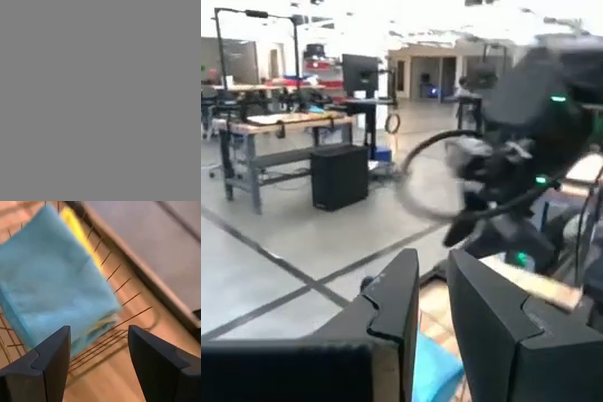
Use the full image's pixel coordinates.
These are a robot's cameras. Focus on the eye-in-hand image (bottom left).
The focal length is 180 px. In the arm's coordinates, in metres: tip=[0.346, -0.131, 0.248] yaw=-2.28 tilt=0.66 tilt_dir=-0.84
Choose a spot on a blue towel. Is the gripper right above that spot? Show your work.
Blue towel: at (47, 290)
Going straight down, the gripper lands at: (78, 347)
Gap right in the image ≈ -0.050 m
Gap up in the image ≈ 0.081 m
Image right, in the arm's axes = (cos(yaw), sin(yaw)) = (cos(-2.28), sin(-2.28)) = (-0.651, -0.759)
Image up, in the arm's axes = (-sin(yaw), cos(yaw)) = (0.759, -0.651)
Move = gap right × image right + gap up × image up = -0.050 × (-0.651, -0.759) + 0.081 × (0.759, -0.651) = (0.094, -0.015) m
Goal = tip + move = (0.346, -0.131) + (0.094, -0.015) = (0.440, -0.146) m
Distance to move = √(0.094² + (-0.015)²) = 0.095 m
Lined up (within 0.02 m)? 0.095 ≥ 0.02, so no
